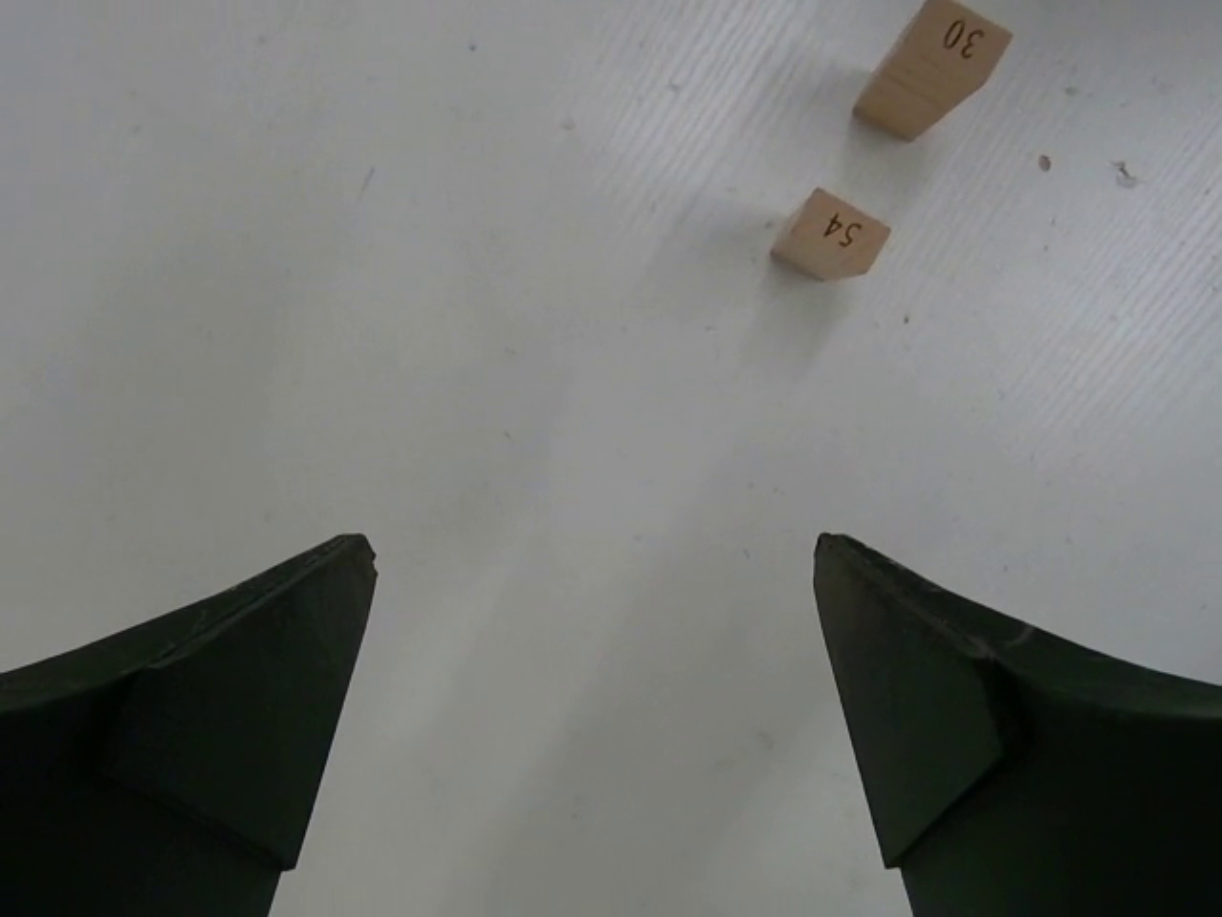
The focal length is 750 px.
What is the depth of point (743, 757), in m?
0.327
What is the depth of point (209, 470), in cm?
32.6
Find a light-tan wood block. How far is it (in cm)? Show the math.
Location: (948, 52)
Opposite edges: (895, 46), (964, 97)
Apparent size = sqrt((964 - 895)**2 + (97 - 46)**2) = 86 px
True size ~ 2.4 cm
Distance from the camera = focal length * true size / apparent size = 750 * 2.4 / 86 = 20.9 cm
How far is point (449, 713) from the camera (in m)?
0.338
